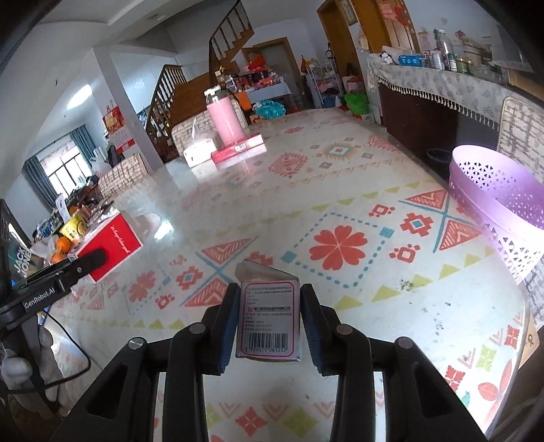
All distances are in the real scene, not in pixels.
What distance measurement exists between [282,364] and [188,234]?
0.746ft

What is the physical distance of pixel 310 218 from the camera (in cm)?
22.7

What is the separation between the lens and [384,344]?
0.07m

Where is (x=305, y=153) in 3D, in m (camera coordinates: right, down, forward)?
(0.069, -0.152, 0.363)

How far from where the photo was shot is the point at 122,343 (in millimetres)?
177

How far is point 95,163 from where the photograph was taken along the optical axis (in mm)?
2299

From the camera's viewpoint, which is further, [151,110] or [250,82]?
[151,110]

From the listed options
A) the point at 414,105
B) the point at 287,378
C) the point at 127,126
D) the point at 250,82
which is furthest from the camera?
the point at 250,82

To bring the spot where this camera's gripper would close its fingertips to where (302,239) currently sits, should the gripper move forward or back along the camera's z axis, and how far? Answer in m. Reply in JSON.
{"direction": "forward", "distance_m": 0.079}

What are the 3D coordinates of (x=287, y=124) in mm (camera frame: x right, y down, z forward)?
(58, -334, 567)

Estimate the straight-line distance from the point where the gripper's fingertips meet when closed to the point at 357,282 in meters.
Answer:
0.07

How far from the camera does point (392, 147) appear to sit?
28.8cm

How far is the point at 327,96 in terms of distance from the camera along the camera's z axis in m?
3.15

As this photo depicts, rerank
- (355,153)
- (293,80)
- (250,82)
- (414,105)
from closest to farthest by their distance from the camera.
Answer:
1. (355,153)
2. (414,105)
3. (250,82)
4. (293,80)

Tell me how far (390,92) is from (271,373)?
1737 millimetres

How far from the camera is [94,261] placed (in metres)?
0.16

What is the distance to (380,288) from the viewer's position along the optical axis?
14.0cm

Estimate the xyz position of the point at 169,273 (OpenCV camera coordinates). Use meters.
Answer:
(-0.124, 0.049, 0.240)

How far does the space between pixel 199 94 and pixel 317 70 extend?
7.637ft

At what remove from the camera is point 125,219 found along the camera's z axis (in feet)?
0.66

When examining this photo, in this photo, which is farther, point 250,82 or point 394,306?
point 250,82

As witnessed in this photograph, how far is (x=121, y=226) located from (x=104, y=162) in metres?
3.54

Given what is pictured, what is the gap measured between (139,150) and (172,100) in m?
2.06

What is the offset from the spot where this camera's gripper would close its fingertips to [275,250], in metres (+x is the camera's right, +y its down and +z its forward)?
(0.006, -0.021, 0.080)

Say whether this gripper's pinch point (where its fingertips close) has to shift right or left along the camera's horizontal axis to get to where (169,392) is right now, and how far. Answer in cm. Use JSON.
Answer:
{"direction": "left", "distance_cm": 2.9}

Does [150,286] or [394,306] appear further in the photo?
[150,286]

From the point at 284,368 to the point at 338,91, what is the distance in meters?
4.28
